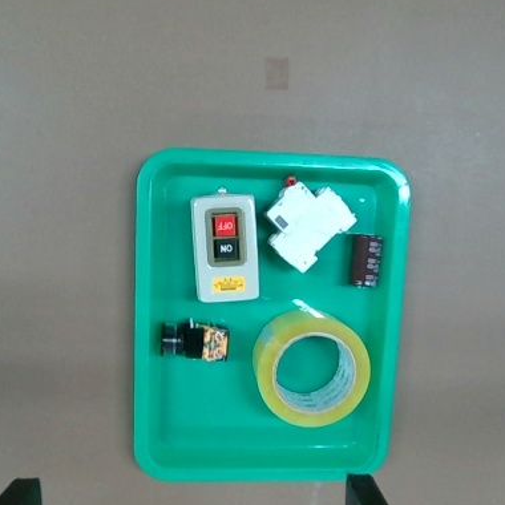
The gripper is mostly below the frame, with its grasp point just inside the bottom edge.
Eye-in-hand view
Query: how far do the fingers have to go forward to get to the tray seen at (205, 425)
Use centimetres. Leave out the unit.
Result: 37.7
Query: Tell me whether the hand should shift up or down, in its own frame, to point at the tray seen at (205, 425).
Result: down
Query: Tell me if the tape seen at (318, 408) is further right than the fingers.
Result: yes
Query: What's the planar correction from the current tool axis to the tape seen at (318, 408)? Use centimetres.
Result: right: 9.9 / down: 8.5
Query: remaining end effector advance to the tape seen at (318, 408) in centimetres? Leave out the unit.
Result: 34.4
